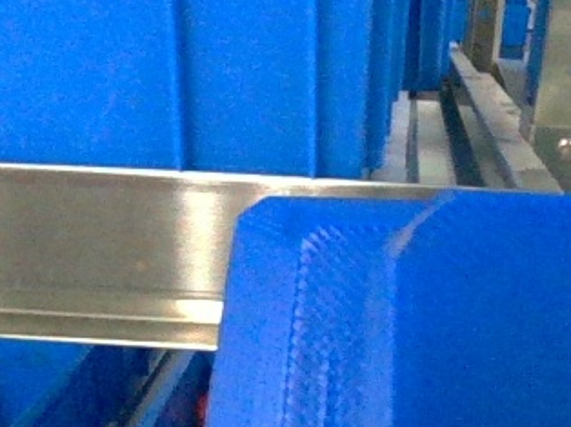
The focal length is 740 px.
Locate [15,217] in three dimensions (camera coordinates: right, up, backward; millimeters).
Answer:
(-132, -3, -393)

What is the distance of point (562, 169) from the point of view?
47.4 cm

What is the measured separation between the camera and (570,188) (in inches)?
18.86

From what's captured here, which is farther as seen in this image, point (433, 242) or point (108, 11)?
point (108, 11)

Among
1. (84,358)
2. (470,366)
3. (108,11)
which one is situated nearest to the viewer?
(470,366)

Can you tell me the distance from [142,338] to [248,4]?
18.1 centimetres

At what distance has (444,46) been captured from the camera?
0.829m

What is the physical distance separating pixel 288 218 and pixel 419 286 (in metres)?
0.018

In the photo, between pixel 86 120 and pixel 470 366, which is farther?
pixel 86 120

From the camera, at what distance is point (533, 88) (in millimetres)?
479

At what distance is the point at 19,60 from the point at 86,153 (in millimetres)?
51

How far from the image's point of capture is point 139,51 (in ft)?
1.214

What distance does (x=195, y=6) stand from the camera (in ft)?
1.176

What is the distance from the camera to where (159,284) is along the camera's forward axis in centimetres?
39.5

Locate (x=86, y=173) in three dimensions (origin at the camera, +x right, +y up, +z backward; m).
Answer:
(-0.094, 0.018, -0.377)

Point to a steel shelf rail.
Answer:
[15, 246]

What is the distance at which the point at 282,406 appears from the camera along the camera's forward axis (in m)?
0.065

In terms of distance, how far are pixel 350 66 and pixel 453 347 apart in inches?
12.16
